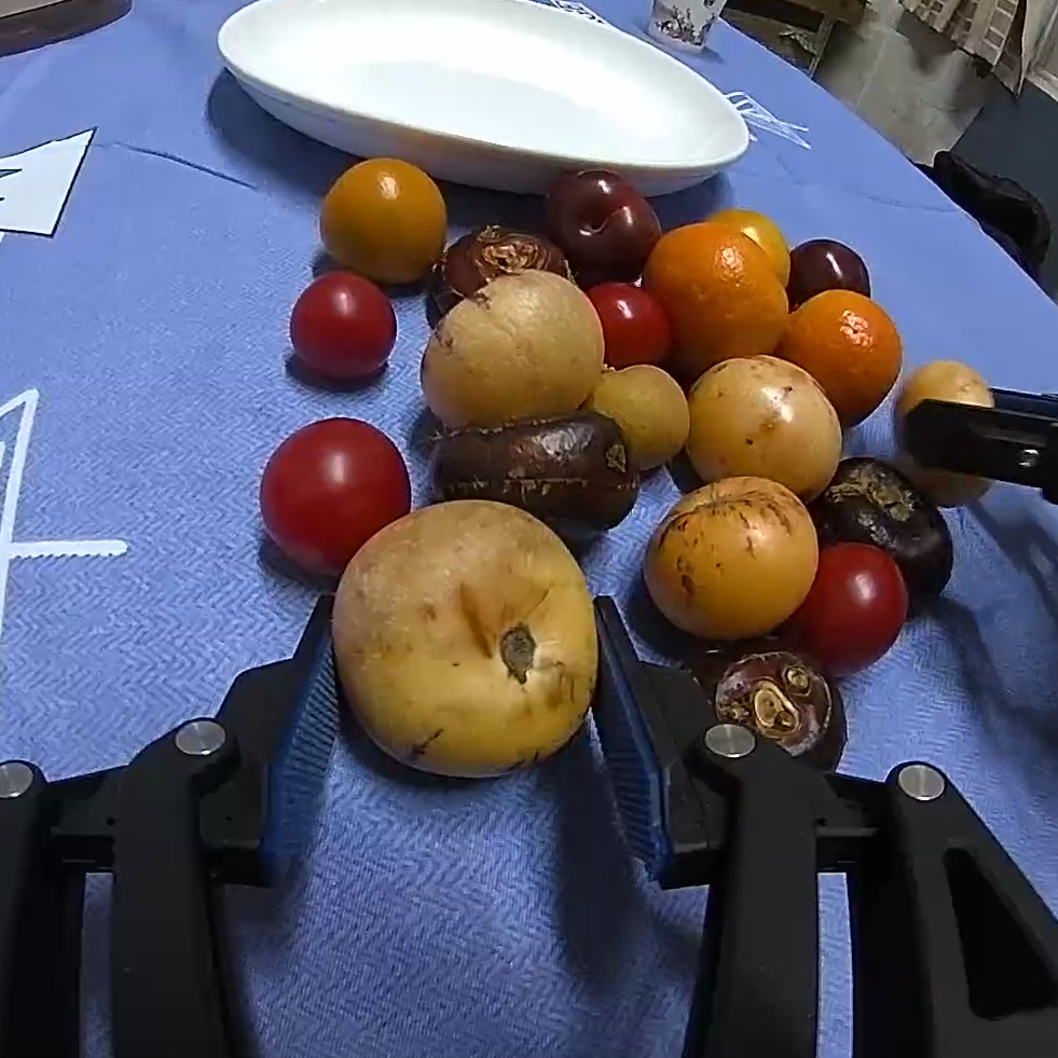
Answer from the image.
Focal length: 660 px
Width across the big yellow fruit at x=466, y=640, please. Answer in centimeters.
4.2 cm

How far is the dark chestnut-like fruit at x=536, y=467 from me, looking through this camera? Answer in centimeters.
13.2 cm

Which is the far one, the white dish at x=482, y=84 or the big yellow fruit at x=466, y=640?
the white dish

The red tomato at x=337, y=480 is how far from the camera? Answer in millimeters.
123 mm

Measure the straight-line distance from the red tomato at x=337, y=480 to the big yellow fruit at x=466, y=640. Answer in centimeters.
4.3 cm

